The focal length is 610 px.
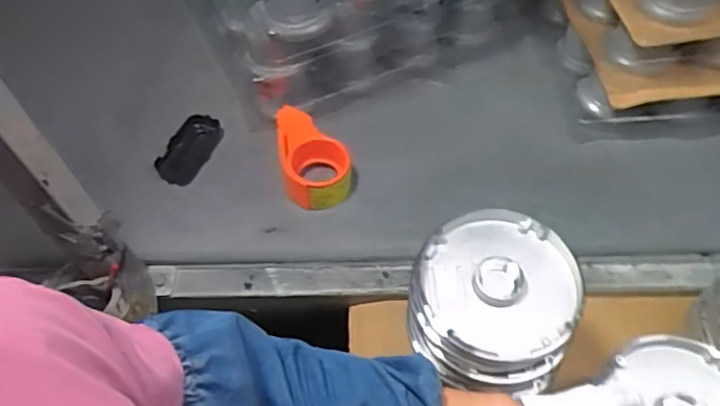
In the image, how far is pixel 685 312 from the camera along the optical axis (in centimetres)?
71.8

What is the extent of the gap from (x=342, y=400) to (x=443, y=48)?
646mm

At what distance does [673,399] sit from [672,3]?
46.7cm

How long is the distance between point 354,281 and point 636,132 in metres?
0.450

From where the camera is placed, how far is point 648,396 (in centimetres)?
53.1

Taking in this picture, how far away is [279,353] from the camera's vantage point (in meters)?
0.446

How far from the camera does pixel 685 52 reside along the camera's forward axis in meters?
0.770

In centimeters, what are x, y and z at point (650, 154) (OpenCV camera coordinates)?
(40.0, -6.6, 83.8)

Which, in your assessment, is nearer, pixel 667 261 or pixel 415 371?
pixel 415 371

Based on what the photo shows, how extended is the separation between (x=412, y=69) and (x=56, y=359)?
77.1 cm

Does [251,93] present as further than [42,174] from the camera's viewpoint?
Yes

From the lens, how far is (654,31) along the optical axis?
72.7 cm

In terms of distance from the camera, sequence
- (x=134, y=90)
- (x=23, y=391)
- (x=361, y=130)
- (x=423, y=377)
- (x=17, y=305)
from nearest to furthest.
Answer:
1. (x=23, y=391)
2. (x=17, y=305)
3. (x=423, y=377)
4. (x=361, y=130)
5. (x=134, y=90)

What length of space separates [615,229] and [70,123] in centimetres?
80.0

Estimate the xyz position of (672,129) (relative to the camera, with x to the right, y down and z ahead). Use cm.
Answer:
(43.4, -10.2, 84.7)

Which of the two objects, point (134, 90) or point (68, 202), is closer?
point (68, 202)

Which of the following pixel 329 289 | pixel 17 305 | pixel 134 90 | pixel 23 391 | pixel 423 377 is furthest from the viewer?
pixel 134 90

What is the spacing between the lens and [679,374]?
53.8 cm

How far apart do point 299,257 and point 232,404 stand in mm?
403

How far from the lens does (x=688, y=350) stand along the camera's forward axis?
21.53 inches

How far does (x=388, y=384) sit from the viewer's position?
466 mm

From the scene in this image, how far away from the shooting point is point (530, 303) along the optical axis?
1.738ft

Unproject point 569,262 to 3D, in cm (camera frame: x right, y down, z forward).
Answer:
(18.6, 5.3, 54.0)
